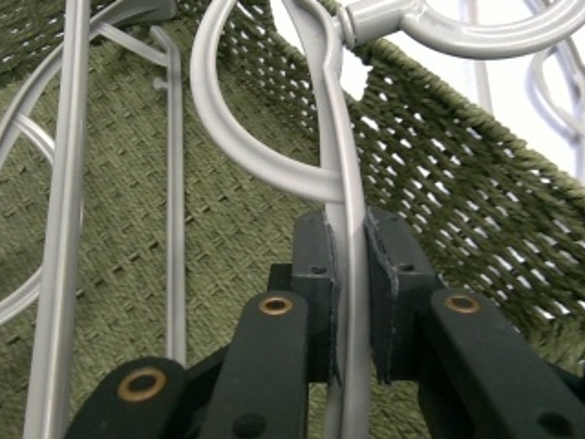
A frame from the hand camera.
From where the picture was taken, the basket wall at pixel (483, 200) is about 18 centimetres away.
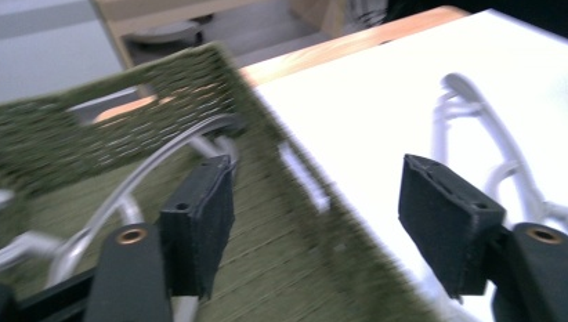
From where the picture was taken, pixel (395, 33) is about 60 centimetres away.
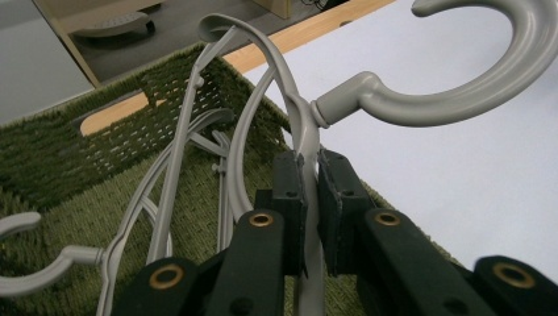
From where the picture was taken, the white table at pixel (462, 198) is about 33 centimetres away.
